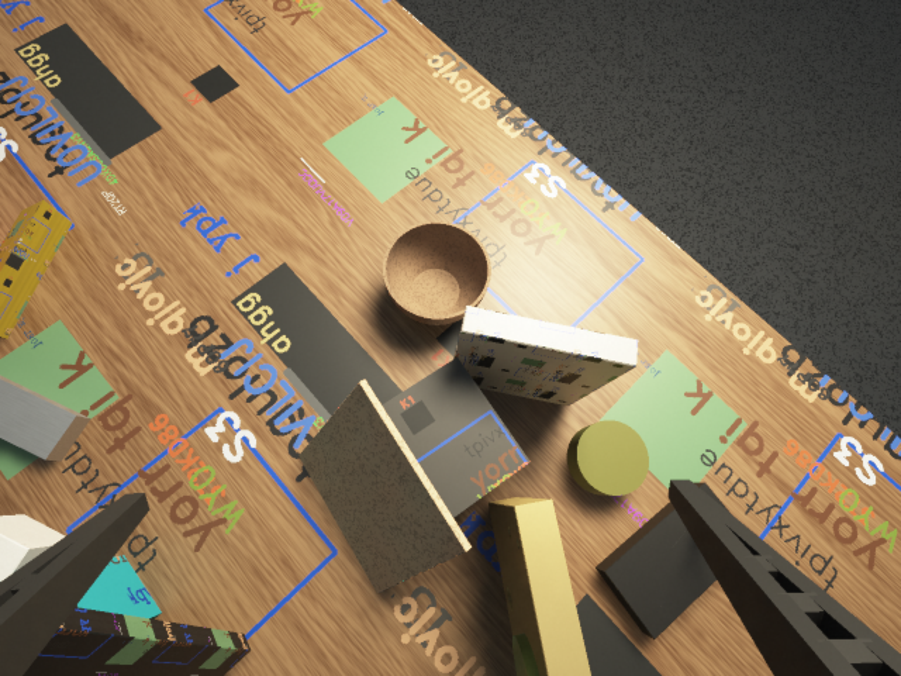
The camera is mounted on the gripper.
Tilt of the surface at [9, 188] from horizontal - 0°
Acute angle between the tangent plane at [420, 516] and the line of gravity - 36°
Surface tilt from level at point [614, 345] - 0°
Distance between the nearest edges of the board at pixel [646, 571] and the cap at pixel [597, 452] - 28 mm
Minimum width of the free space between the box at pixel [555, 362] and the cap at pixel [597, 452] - 20 mm
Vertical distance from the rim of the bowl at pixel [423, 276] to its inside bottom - 42 mm
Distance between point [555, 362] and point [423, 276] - 164 mm
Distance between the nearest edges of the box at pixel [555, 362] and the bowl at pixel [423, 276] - 23 mm
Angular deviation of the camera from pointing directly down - 18°
